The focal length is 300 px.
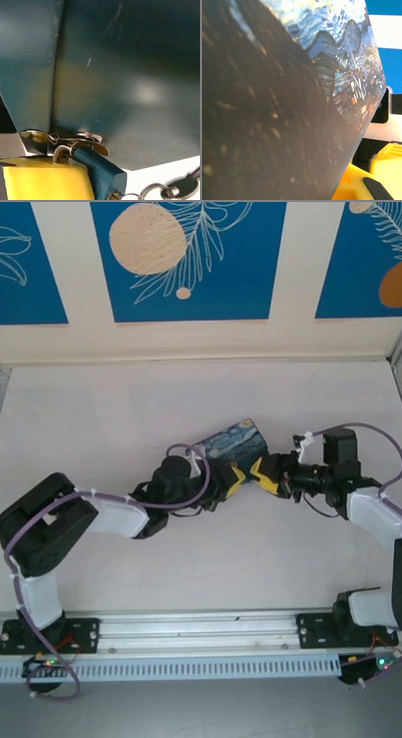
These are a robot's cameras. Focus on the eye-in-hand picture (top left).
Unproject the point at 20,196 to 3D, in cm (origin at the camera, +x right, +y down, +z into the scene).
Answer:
(-3.1, 3.8, 11.3)

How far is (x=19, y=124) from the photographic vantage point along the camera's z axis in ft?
0.387

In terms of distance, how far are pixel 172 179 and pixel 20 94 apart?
7.73 inches

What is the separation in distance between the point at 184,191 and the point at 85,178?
149 mm

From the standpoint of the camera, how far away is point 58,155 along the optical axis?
0.128 meters

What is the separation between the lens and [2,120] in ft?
0.596

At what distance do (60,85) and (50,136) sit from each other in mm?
54

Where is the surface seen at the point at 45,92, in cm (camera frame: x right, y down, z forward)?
(-1.5, -0.2, 8.0)

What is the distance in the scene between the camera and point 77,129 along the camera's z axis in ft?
0.368

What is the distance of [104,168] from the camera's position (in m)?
0.113

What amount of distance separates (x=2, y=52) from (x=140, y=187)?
25.3cm

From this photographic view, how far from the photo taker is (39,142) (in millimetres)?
133

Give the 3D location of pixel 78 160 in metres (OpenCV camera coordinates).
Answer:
(-0.009, 0.025, 0.121)

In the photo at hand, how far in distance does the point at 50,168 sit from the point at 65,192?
1.1 centimetres

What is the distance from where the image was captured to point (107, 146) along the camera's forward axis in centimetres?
12.9

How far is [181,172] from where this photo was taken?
0.241 meters

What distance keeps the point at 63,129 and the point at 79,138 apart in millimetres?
11

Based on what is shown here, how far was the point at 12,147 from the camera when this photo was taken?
18.8 centimetres
